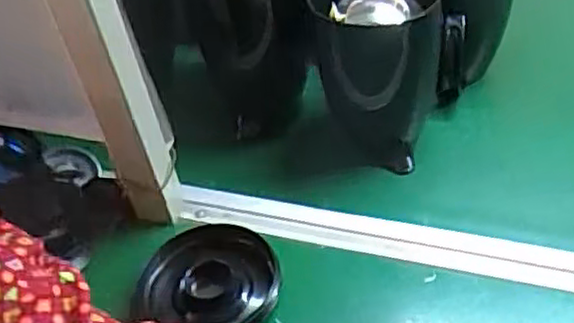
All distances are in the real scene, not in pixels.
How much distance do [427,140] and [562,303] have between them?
0.243 meters

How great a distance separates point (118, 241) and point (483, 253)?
36.9cm

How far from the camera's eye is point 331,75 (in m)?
0.738

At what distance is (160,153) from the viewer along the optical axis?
677mm

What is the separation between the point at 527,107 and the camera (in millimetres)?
786

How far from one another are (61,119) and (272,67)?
0.715 ft

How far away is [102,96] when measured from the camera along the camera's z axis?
62.0cm

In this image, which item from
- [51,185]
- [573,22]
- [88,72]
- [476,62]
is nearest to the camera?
[88,72]

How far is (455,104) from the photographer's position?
2.606 ft

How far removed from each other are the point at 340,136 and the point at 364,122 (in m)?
0.040

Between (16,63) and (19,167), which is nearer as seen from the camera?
(16,63)

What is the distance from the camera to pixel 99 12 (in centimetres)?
55.8

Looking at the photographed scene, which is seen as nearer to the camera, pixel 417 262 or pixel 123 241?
pixel 417 262

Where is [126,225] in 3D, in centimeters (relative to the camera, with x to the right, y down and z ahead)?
(-15.9, 6.5, 73.0)

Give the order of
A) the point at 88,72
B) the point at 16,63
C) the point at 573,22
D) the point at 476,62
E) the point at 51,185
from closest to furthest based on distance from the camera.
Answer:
the point at 88,72 < the point at 16,63 < the point at 51,185 < the point at 476,62 < the point at 573,22

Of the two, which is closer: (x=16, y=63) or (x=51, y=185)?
(x=16, y=63)

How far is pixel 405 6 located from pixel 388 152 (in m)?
0.175

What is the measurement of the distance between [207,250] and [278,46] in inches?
9.01

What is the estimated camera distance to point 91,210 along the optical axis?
72.8cm

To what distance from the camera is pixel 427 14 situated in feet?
1.989

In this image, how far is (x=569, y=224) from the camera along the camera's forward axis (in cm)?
66.0

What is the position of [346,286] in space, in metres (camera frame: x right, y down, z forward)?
(0.056, 0.116, 0.636)

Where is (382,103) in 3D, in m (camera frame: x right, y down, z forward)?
(0.103, -0.062, 0.730)
